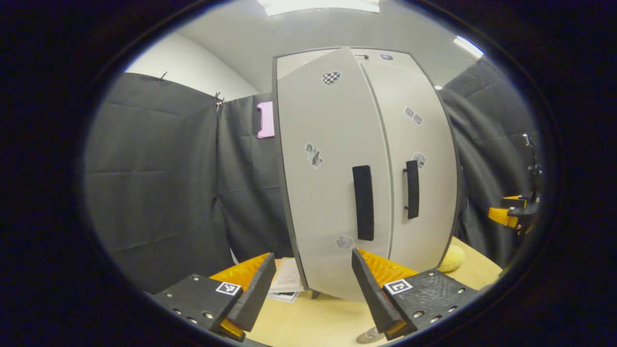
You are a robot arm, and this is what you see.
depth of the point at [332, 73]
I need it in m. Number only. 0.287
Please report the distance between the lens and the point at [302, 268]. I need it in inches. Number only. 15.6
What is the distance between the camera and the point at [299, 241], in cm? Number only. 39.5
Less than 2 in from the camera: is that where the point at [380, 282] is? no
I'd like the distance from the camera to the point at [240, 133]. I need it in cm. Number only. 104.0
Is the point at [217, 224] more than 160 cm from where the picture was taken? no
